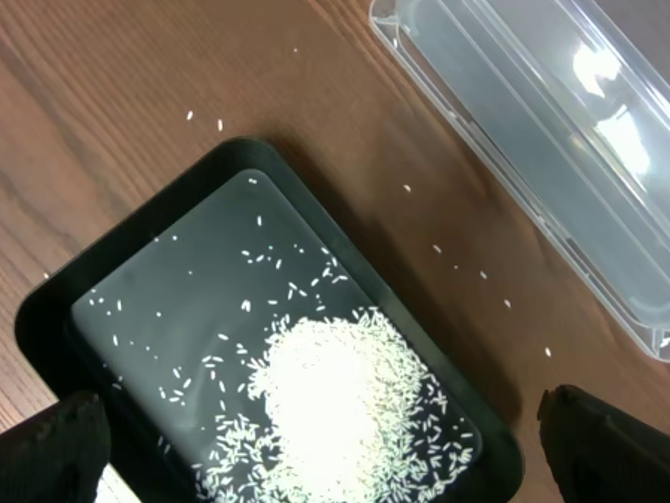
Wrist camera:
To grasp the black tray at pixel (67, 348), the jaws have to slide left.
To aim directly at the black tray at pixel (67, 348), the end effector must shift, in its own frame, down.
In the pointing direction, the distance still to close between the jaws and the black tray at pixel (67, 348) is 0.177 metres.
